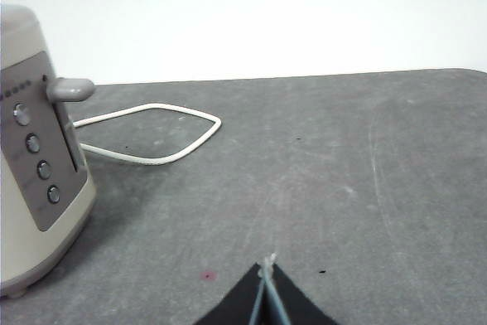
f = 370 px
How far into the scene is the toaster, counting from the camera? Roughly 27.3 cm from the viewpoint.
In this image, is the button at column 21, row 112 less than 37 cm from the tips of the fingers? yes
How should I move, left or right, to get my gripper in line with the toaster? Left, that's it.
